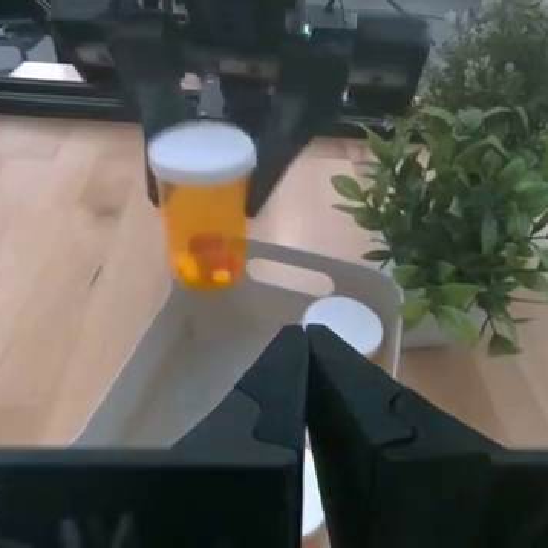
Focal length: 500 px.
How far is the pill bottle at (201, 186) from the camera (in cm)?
22.2
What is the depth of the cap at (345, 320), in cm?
28.3
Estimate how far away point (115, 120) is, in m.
0.648
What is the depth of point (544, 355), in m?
0.379
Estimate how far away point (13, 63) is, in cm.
70.0
